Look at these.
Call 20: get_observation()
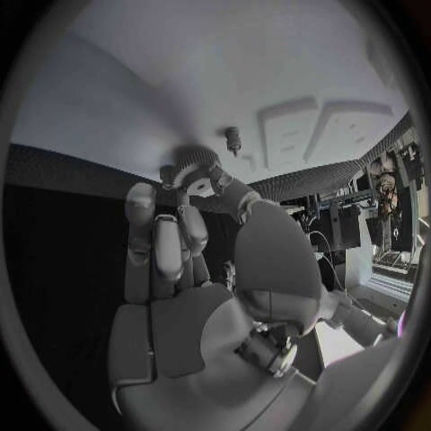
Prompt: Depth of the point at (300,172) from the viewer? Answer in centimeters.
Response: 21.8

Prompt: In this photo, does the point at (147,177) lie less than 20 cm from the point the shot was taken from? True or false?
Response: true

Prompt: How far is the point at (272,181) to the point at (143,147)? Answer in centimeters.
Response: 27.2

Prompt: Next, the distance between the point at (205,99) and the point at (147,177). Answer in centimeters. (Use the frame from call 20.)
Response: 12.9

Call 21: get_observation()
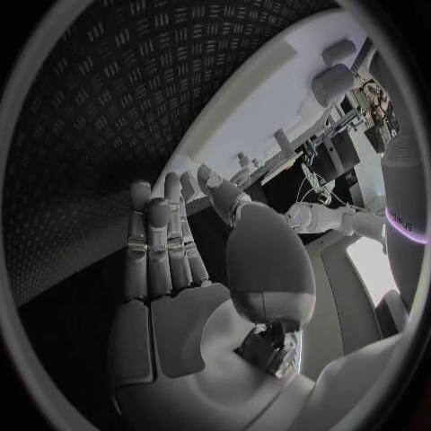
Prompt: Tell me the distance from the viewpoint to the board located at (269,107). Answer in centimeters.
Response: 8.9

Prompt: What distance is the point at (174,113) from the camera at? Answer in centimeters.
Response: 7.1

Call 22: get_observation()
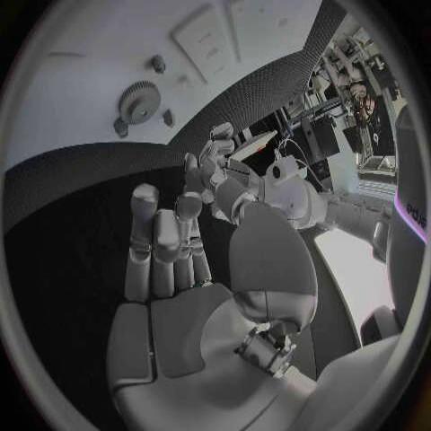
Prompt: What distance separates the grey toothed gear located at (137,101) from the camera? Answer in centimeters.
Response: 11.0

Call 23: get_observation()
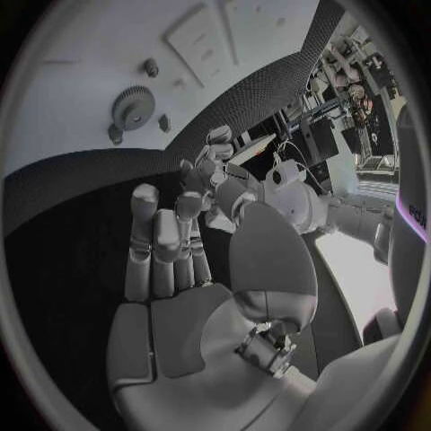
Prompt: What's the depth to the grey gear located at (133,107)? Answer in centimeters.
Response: 10.8

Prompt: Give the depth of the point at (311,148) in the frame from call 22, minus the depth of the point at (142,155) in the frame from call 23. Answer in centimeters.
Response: 56.6

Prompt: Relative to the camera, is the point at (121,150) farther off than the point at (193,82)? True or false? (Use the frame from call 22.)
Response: true

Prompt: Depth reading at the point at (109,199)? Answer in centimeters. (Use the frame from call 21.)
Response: 9.3

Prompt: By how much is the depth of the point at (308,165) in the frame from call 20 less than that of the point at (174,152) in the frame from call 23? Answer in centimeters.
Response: 17.6

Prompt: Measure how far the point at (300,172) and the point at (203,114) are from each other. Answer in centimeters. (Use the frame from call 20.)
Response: 24.3

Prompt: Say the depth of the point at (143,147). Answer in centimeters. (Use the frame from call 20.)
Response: 10.2

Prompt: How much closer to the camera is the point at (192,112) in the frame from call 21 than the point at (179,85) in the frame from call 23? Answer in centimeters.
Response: 5.4

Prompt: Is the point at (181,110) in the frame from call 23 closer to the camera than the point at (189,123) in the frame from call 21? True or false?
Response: false

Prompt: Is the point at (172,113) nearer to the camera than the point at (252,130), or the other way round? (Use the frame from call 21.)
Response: point at (172,113)

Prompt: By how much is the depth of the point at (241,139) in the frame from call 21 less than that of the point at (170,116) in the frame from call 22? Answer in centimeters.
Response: 6.5

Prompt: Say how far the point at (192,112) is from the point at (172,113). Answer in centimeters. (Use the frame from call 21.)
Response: 1.7

